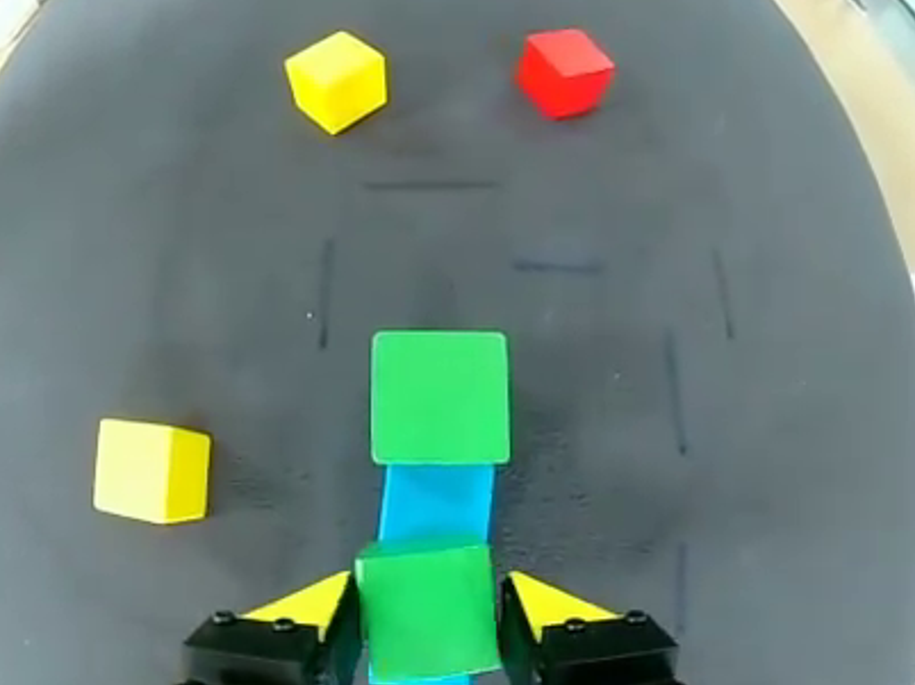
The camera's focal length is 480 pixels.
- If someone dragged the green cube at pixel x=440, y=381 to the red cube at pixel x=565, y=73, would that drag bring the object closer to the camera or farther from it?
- Farther.
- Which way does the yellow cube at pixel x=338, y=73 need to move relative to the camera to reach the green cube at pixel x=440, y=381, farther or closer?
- Closer.
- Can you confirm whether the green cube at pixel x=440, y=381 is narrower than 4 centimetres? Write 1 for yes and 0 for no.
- 1
